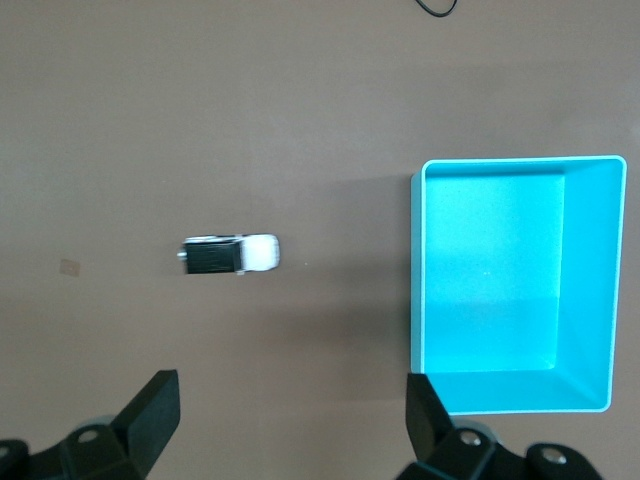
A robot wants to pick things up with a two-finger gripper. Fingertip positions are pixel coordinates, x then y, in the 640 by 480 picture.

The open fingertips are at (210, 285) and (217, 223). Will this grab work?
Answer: Yes

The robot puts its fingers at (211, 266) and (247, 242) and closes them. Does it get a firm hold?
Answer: No

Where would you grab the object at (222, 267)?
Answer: [[228, 232], [230, 276]]

